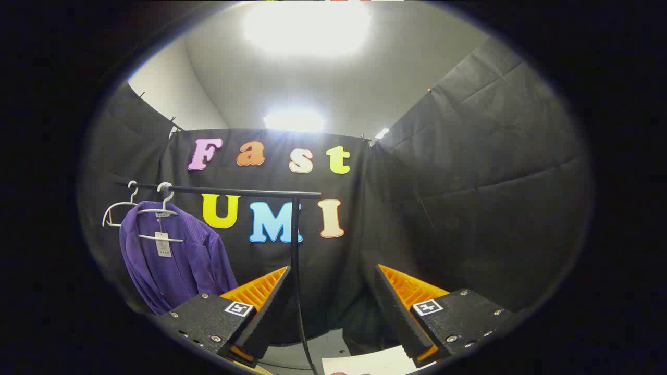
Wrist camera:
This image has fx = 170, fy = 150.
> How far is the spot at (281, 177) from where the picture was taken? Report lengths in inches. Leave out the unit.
45.5
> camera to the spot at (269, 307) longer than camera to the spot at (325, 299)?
no
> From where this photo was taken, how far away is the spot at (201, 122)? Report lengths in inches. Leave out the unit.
67.5
